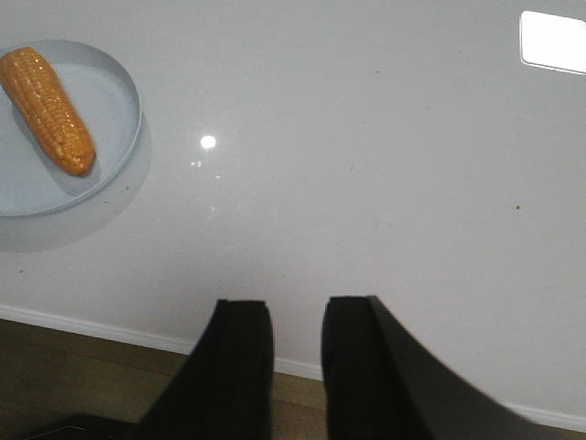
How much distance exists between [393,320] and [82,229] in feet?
1.123

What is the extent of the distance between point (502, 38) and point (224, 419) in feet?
1.727

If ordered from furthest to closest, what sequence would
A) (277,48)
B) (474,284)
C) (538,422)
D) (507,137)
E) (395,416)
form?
(277,48) > (507,137) > (474,284) > (538,422) > (395,416)

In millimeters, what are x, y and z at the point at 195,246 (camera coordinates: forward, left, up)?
(378, 79, -31)

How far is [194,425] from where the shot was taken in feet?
0.229

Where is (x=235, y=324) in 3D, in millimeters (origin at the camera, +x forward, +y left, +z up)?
(98, 12, -25)

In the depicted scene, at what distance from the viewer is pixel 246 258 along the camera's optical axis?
376 millimetres

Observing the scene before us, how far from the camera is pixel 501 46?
0.484 meters

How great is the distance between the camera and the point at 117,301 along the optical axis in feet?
1.173

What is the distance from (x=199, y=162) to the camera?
0.411m

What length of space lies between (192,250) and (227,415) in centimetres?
31.3

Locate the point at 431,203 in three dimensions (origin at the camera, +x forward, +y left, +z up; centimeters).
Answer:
(40.4, -12.7, 0.6)

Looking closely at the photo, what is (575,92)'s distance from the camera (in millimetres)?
463

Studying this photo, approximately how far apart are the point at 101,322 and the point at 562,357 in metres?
0.359

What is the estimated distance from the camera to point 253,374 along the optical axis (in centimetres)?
8.1

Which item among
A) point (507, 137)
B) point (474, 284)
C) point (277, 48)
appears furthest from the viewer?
point (277, 48)

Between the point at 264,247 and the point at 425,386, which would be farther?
the point at 264,247

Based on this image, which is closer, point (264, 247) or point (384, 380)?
point (384, 380)

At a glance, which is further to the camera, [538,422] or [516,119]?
[516,119]

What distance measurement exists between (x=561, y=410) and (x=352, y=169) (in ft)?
0.814

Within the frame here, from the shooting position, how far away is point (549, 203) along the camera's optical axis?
409mm

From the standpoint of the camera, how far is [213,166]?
0.410 meters

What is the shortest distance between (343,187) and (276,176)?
6.2cm
